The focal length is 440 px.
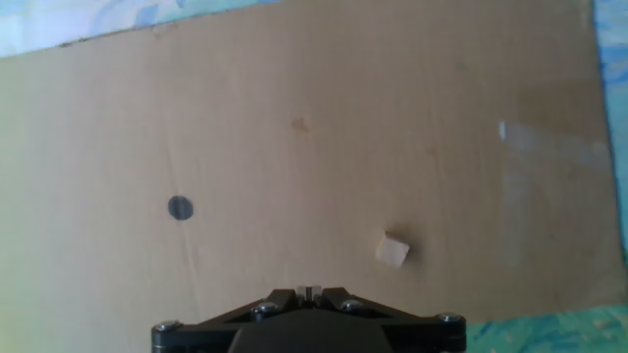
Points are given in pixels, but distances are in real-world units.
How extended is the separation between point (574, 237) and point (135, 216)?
0.37m

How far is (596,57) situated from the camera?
0.36 metres

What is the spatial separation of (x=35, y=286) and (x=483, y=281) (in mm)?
382

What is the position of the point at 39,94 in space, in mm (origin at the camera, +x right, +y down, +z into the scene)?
(-235, -66, 378)

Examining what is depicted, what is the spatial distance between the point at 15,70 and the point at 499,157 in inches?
16.35

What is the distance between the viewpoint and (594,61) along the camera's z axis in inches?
14.25

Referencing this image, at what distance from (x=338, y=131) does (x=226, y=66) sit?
0.11 m

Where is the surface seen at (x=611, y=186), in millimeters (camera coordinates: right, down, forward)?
(242, 12, 366)

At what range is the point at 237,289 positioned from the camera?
379 millimetres

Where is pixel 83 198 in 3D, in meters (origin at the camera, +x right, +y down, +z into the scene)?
(-0.198, 0.022, 0.379)

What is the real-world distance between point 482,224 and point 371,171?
0.10 metres

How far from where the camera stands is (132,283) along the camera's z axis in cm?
38.2

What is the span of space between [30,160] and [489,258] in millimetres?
396

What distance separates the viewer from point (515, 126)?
0.36 m

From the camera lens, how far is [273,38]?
369 mm

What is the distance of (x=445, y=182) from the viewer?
0.37m

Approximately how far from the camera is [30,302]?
38.5cm

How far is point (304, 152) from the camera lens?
37.1 cm
